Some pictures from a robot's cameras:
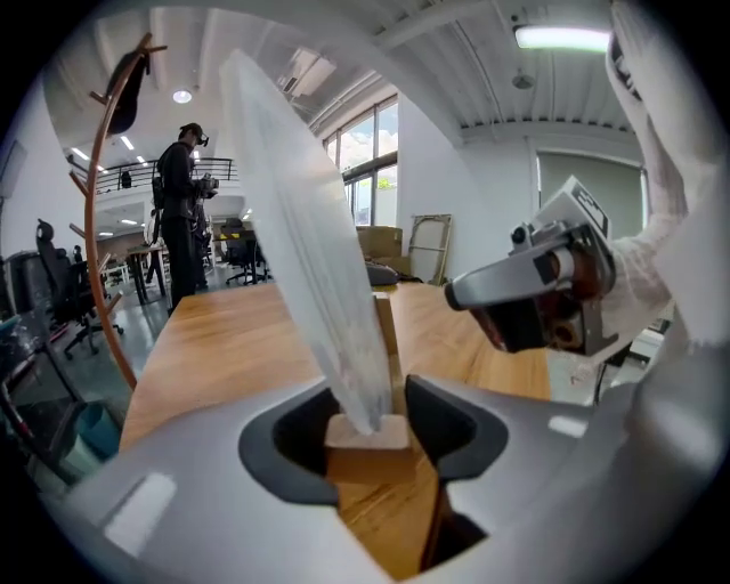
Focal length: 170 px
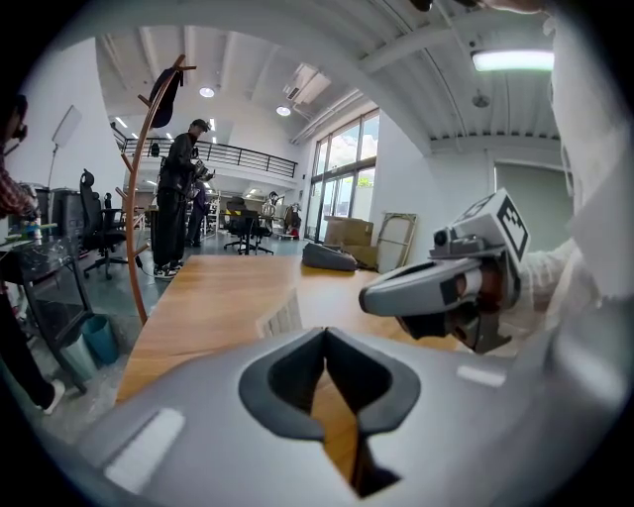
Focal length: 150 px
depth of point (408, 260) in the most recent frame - 2454 millimeters
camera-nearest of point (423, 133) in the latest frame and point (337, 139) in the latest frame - Point (423, 133) in the latest frame
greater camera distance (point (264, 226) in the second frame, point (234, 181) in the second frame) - Point (234, 181) in the second frame
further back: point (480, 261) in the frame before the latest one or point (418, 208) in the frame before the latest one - Point (418, 208) in the frame before the latest one
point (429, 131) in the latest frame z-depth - 1753 millimeters
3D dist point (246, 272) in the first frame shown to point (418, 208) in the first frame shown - 3127 millimeters
